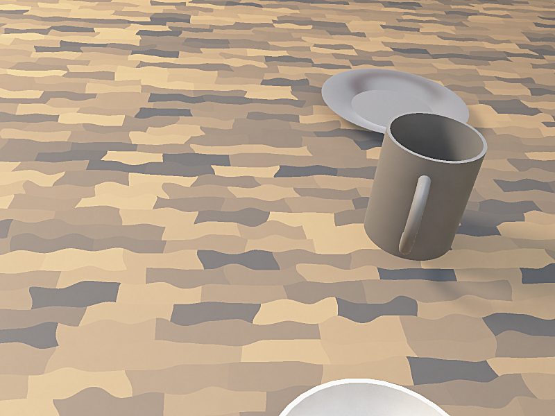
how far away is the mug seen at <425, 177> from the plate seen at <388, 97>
0.324 m.
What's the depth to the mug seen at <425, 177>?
0.431 m.
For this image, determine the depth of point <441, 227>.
0.468 m.
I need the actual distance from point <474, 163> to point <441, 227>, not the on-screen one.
0.062 m.
